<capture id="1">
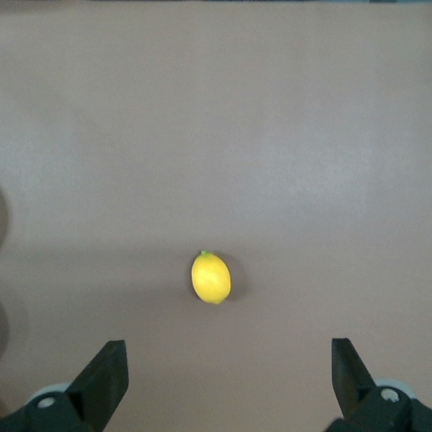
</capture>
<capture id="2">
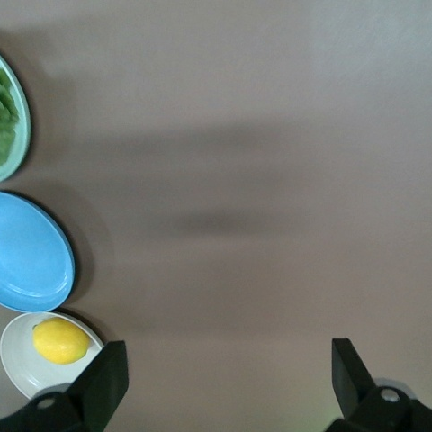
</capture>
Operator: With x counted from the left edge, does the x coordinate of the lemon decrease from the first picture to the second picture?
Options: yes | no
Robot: yes
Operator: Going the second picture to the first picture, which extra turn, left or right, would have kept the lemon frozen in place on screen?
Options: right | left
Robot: right
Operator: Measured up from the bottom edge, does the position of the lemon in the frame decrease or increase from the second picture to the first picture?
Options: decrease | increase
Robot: increase
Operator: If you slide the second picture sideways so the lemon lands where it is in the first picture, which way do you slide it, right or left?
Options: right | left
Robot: right
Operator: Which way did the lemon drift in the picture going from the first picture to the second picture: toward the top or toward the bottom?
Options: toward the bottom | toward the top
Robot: toward the bottom
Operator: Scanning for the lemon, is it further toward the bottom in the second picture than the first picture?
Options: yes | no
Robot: yes
